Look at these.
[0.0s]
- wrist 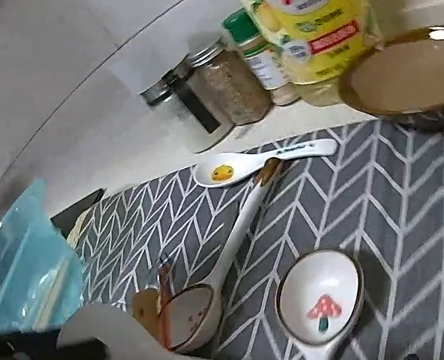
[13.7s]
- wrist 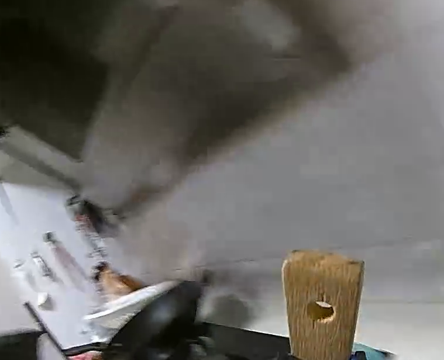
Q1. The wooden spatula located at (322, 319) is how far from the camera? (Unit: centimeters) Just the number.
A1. 10.2

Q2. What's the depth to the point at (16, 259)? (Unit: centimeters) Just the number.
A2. 139.0

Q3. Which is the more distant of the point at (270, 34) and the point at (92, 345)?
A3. point at (92, 345)

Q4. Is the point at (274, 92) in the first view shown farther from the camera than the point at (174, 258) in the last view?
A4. nope

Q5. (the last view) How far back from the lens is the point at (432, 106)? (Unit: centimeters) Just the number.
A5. 34.9

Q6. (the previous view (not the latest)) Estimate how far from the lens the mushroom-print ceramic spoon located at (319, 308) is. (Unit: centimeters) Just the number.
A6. 17.7

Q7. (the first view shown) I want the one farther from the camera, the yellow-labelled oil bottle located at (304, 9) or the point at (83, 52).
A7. point at (83, 52)

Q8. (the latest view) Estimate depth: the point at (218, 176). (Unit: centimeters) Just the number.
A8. 73.1

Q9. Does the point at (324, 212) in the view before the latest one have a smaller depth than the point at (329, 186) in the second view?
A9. yep

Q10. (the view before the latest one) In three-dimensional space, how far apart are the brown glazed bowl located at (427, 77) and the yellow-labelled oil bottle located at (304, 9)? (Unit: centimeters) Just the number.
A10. 11.3

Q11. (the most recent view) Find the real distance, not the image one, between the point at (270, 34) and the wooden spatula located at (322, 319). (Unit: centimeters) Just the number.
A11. 34.3

